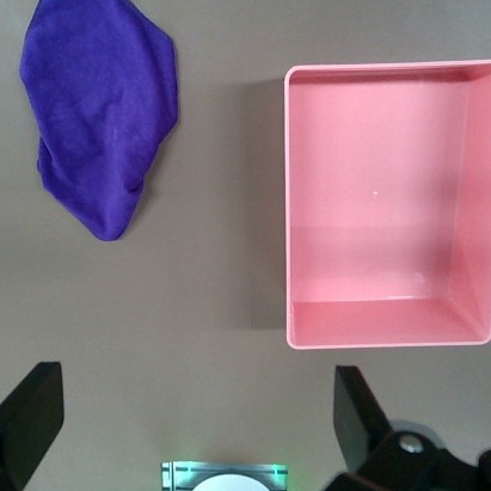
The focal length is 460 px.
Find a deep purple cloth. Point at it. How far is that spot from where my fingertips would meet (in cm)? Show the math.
Where the fingertips would meet: pixel (203, 374), depth ≈ 16.4 cm
Deep purple cloth: pixel (99, 73), depth ≈ 56.1 cm
Ahead = object depth − fingertip depth = 56.1 − 16.4 = 39.7 cm
Right of the fingertips ≈ -15.2 cm
Down from the fingertips ≈ -22.1 cm
Total distance = √(ahead² + right² + down²) = √(39.7² + (-15.2)² + (-22.1)²) = 47.9 cm
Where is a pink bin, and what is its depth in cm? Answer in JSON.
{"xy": [401, 149], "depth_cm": 57.2}
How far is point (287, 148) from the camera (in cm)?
48.5
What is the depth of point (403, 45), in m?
0.543
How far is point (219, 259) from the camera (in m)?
0.623
